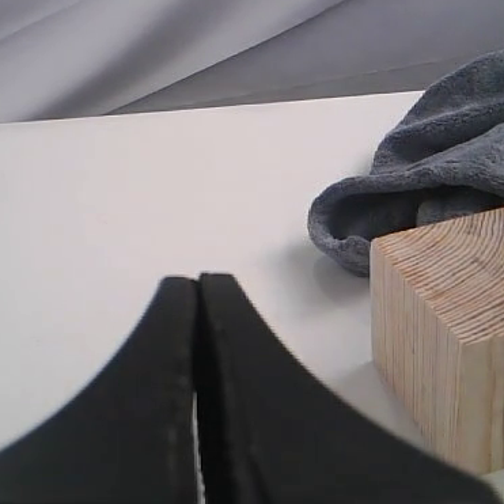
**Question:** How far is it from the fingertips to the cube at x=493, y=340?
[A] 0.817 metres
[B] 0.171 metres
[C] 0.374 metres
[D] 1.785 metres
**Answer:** B

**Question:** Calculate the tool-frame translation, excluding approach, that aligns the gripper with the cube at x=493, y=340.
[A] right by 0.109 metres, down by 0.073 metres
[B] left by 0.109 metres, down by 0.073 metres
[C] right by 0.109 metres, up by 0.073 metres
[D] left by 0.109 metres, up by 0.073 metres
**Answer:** A

